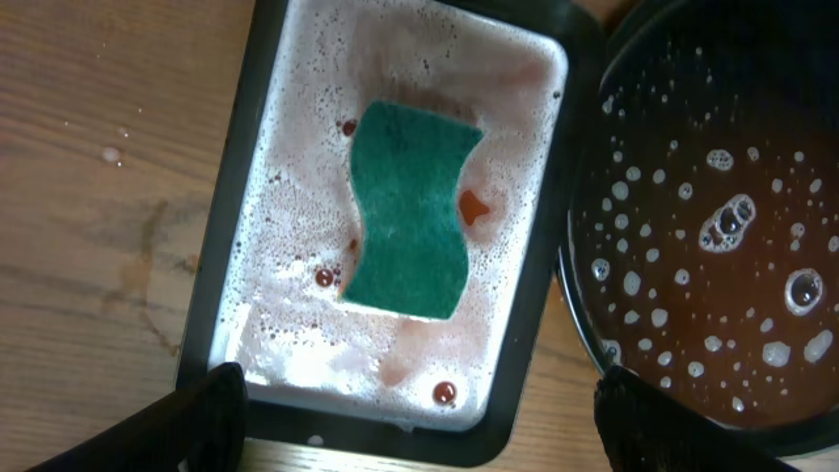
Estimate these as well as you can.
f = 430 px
1. Forward distance along the gripper's pointing direction, fingertips to the small grey tray near (226,185) in m? Number only.
0.158
2. Determine how far the end effector tips are from the teal sponge. Use m. Number only.
0.150
3. Along the approach direction, how far is the black tray near (573,281) past the fingertips in m? Number only.
0.168
4. Relative to my fingertips, how far to the side is the black tray near (573,281) in m? Number only. Count left as positive.
-0.100
